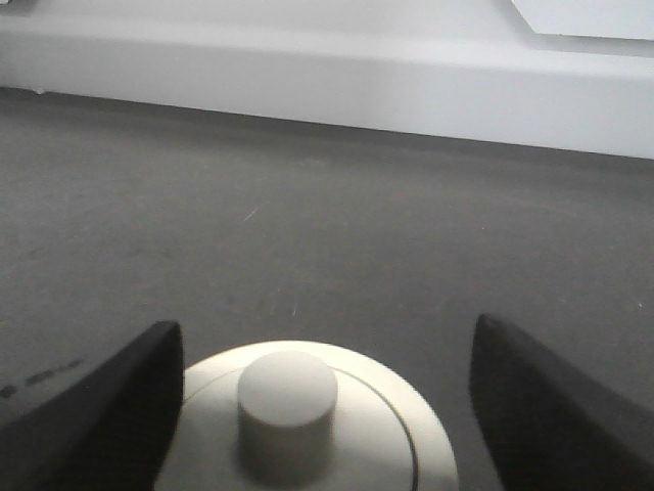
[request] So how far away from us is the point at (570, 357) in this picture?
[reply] 0.274 m from the camera.
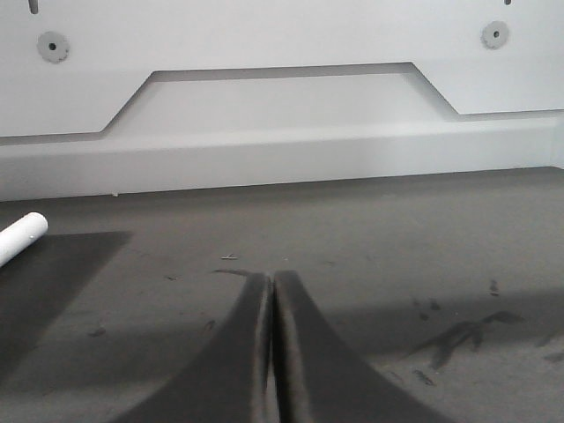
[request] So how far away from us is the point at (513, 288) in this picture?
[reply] 0.452 m from the camera.
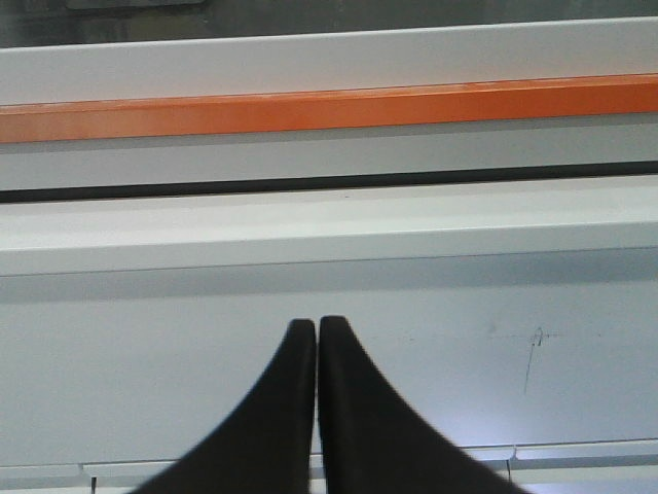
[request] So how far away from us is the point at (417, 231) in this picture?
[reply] 0.322 m from the camera.
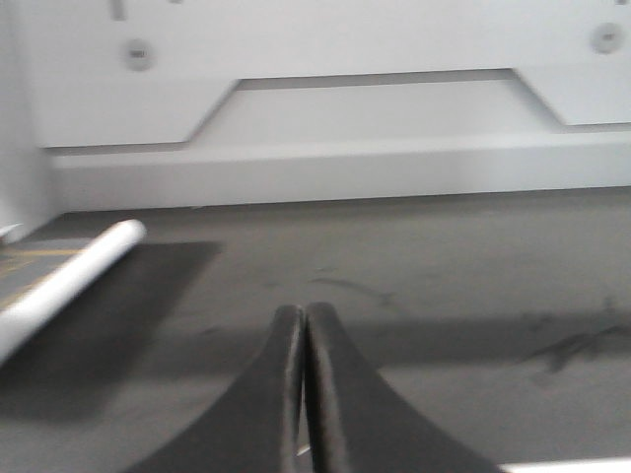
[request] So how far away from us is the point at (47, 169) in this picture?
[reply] 0.894 m from the camera.
